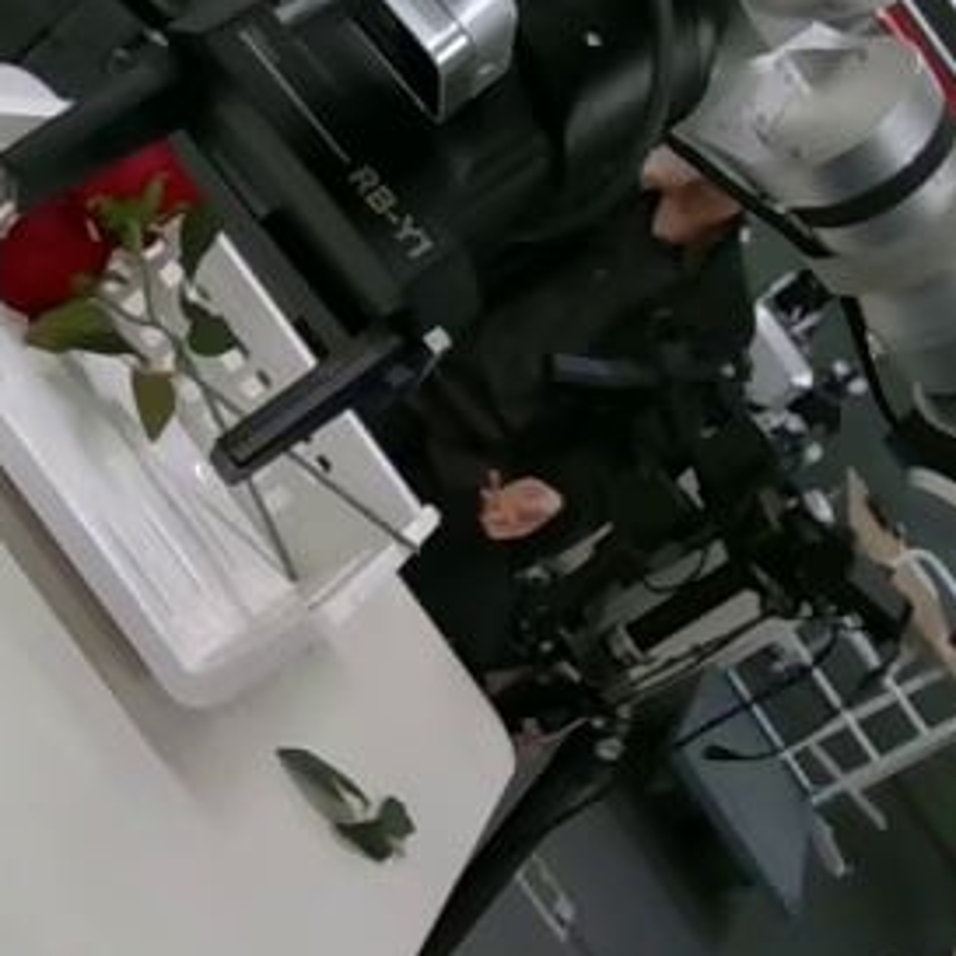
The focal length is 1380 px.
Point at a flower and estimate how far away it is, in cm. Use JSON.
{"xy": [43, 257], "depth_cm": 88.2}
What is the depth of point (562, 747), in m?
1.270
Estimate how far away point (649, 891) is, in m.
3.331
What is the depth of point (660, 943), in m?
3.189
